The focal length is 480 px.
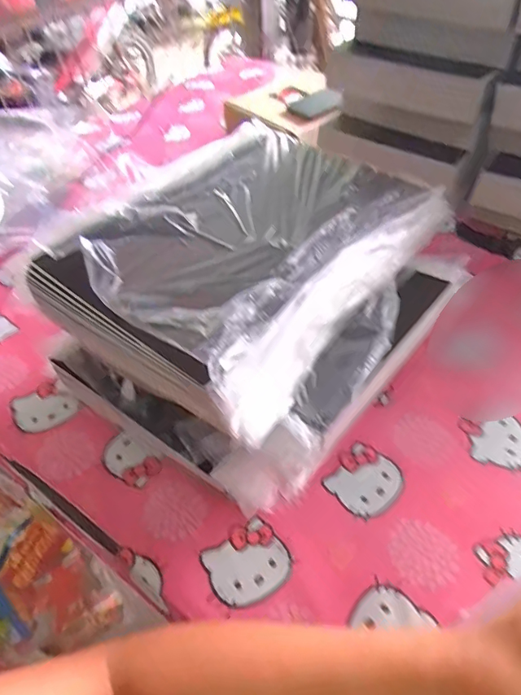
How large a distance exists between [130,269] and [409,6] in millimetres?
663

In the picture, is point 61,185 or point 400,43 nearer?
point 400,43

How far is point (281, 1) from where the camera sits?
1.537m

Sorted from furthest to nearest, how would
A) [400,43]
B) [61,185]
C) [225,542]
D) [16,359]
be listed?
[61,185] > [400,43] > [16,359] > [225,542]

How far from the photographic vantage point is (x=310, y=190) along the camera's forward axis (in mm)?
559

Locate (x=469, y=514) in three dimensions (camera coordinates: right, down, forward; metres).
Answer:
(0.218, 0.174, 0.504)

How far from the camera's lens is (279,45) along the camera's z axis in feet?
5.362

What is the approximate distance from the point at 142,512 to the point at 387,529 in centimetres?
26.0

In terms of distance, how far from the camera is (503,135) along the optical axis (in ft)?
2.398

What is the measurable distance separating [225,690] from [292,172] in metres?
0.510

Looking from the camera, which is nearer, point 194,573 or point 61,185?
point 194,573

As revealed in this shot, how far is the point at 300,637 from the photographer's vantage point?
0.269 m

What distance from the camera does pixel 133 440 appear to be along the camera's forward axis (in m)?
0.567

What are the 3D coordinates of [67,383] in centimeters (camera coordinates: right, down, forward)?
(-25.1, 4.7, 62.9)

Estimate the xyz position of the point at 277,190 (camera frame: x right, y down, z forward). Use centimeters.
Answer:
(1.9, -18.1, 55.7)

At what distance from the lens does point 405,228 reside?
1.660 ft

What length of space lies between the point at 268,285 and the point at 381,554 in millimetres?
285

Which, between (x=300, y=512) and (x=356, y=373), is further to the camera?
(x=300, y=512)

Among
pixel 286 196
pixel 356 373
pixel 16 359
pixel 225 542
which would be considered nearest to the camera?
pixel 356 373

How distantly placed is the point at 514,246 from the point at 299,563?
613 mm

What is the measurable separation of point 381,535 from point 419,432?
139 mm

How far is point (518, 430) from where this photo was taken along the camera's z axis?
0.556 metres

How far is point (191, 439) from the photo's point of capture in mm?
484
